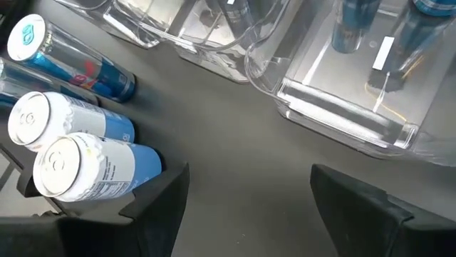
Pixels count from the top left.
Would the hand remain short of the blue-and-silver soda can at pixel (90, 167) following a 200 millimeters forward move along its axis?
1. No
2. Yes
1
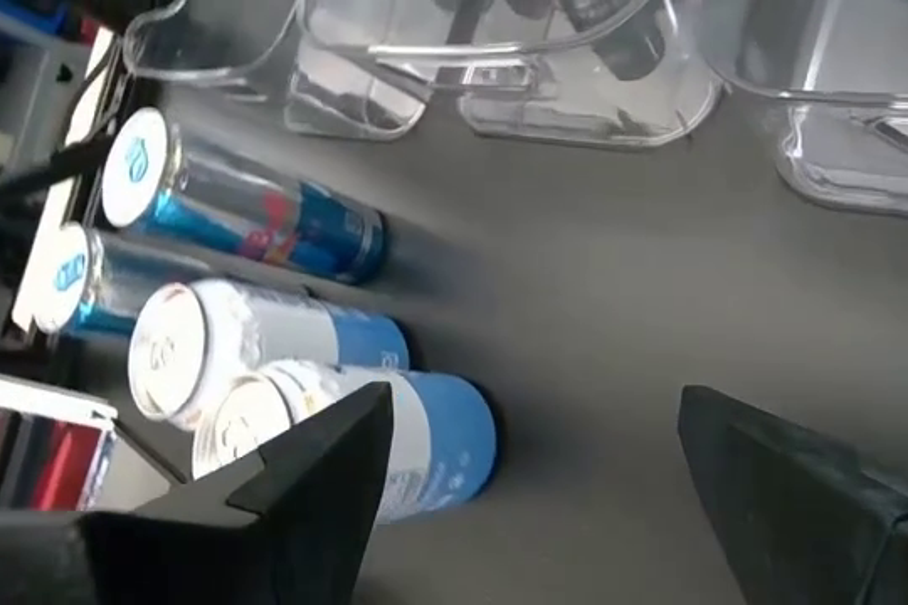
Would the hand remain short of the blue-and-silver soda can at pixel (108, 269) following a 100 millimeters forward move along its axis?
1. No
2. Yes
2
